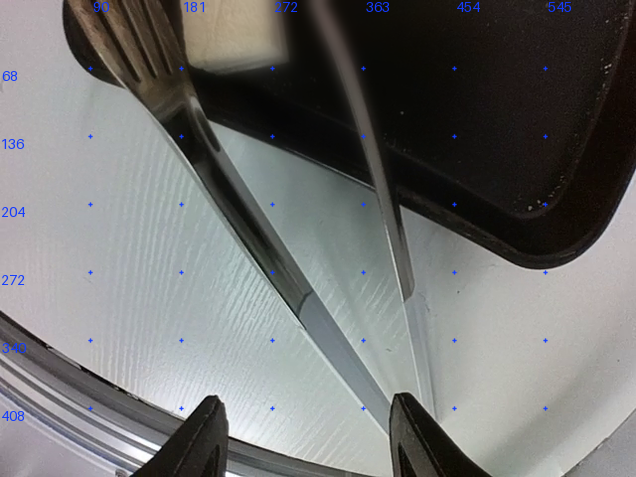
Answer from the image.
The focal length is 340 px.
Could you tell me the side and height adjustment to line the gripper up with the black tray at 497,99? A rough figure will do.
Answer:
right: 76 millimeters; up: 87 millimeters
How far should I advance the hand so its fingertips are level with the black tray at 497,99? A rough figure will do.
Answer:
approximately 67 millimeters
